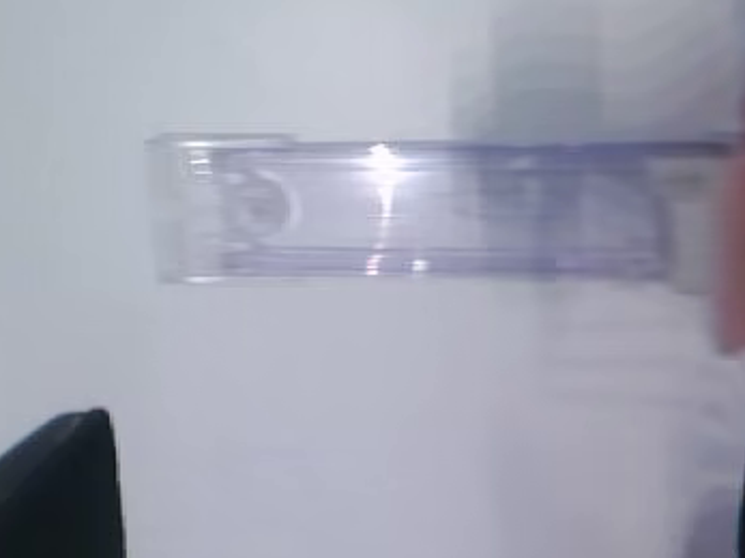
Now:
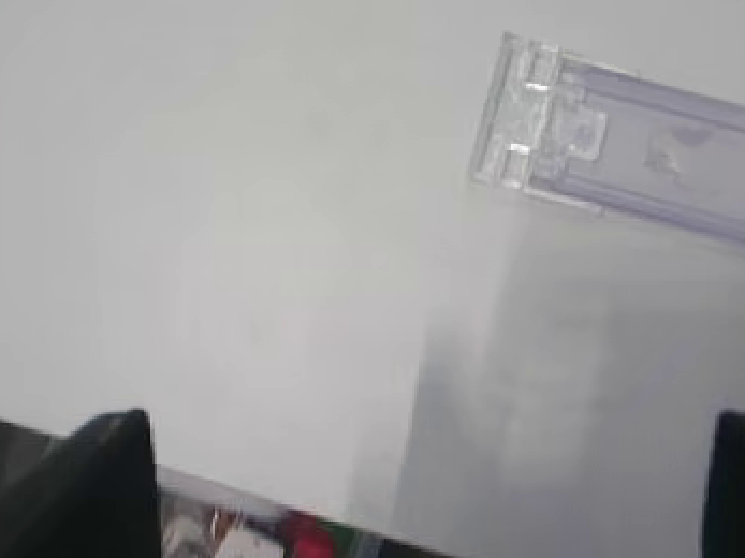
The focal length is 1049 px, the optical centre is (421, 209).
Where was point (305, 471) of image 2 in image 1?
out of view
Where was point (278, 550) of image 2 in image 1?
hidden
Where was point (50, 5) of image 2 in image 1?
out of view
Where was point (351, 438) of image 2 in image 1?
out of view
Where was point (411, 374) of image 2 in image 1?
out of view
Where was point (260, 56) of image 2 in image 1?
out of view
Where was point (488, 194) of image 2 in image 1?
out of view
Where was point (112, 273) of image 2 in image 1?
out of view
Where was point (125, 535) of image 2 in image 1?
on the gripper
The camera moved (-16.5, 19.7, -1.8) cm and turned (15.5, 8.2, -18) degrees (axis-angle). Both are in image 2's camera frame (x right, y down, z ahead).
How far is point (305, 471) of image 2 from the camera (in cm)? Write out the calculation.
Match in image 1: out of view, so can't triangulate
Estimated depth ≈ 26.8 cm
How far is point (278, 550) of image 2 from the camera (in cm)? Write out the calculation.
Match in image 1: hidden, so can't triangulate
Estimated depth ≈ 73.4 cm
